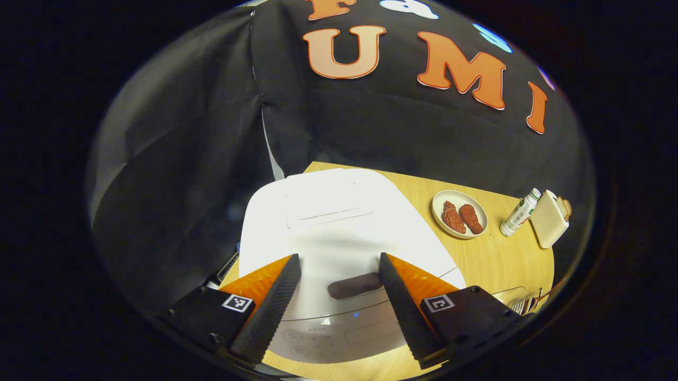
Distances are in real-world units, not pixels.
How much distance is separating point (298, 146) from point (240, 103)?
1.200 ft

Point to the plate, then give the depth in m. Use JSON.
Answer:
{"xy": [458, 214], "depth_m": 0.409}

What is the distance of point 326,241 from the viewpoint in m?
0.174

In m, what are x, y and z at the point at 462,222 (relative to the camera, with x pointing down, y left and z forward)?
(0.094, -0.334, 0.369)

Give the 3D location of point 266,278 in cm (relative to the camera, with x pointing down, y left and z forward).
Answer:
(7.3, 5.5, 10.3)

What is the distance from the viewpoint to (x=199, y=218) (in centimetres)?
48.7

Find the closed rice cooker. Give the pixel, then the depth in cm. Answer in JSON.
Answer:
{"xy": [339, 227], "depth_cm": 18.7}

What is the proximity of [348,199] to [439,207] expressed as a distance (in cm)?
34.5

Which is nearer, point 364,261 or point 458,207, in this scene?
point 364,261

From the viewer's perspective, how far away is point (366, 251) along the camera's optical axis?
16.3 centimetres

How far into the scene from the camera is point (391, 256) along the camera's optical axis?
0.462ft

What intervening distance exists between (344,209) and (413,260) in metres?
0.106

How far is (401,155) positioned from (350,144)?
208 mm

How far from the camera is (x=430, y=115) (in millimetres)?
460

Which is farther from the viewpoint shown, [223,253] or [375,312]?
[223,253]

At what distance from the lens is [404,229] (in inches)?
7.04

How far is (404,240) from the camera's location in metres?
0.168

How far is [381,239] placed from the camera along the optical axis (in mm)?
172

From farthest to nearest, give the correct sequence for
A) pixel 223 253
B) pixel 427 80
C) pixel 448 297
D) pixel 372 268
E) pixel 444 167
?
pixel 223 253, pixel 444 167, pixel 427 80, pixel 372 268, pixel 448 297
